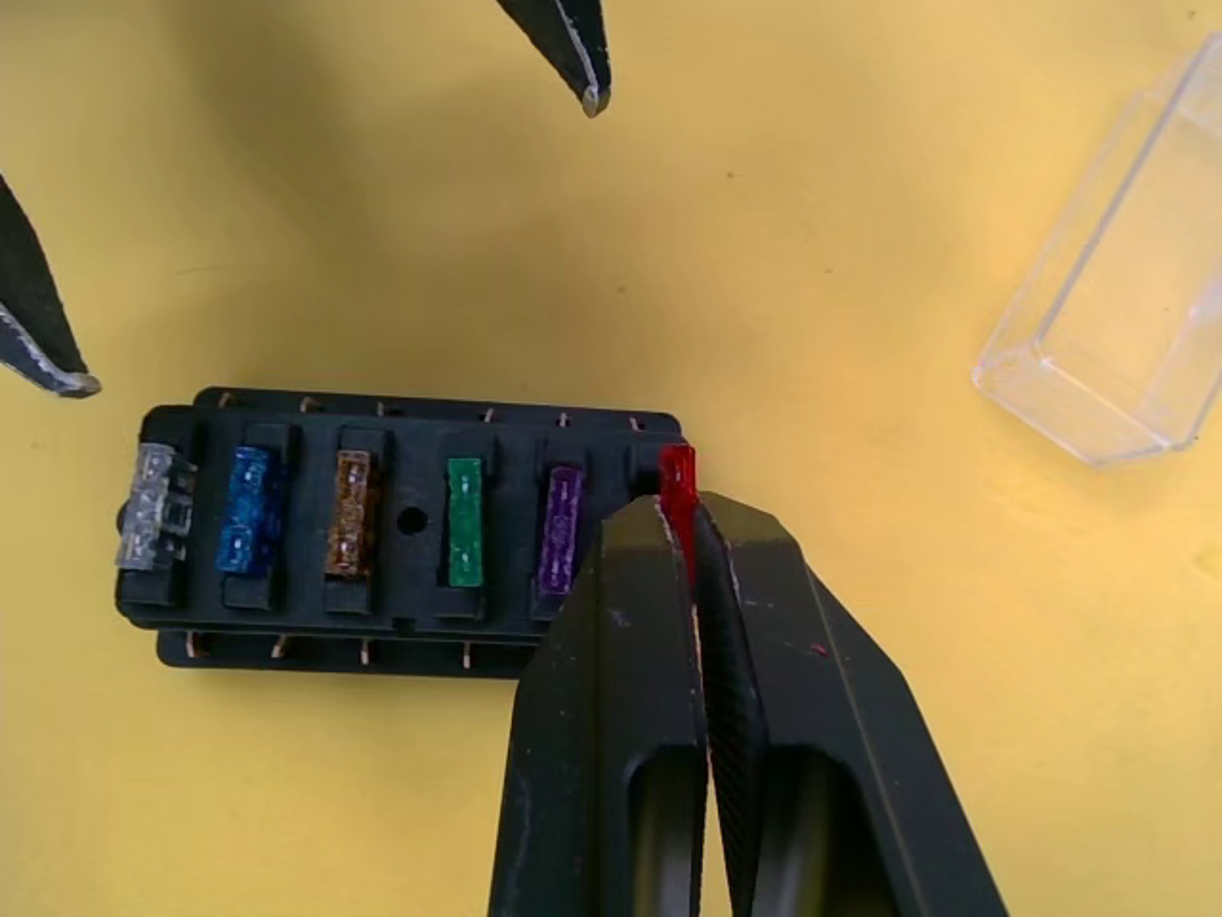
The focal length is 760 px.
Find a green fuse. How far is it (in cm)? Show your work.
Position in the image: (464, 469)
Endpoints: (464, 459), (464, 587)
Span in the image = 587 - 459 = 128 px
Physical span ≈ 2.1 cm
Distance from the camera = focal length * physical span / span in the image = 760 * 2.1 / 128 = 12.5 cm
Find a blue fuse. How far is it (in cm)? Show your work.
Position in the image: (252, 530)
Endpoints: (244, 573), (265, 449)
Span in the image = sqrt((265 - 244)^2 + (573 - 449)^2) = 126 px
Physical span ≈ 2.0 cm
Distance from the camera = focal length * physical span / span in the image = 760 * 2.0 / 126 = 12.1 cm
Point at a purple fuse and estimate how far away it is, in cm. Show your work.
Position in the image: (558, 549)
Endpoints: (553, 595), (568, 466)
Span in the image = sqrt((568 - 553)^2 + (595 - 466)^2) = 130 px
Physical span ≈ 2.1 cm
Distance from the camera = focal length * physical span / span in the image = 760 * 2.1 / 130 = 12.3 cm
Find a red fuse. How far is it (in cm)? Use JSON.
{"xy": [680, 497], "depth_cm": 10.0}
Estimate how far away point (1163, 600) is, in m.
0.16
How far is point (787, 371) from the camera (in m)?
0.16
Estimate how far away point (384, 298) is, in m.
0.15
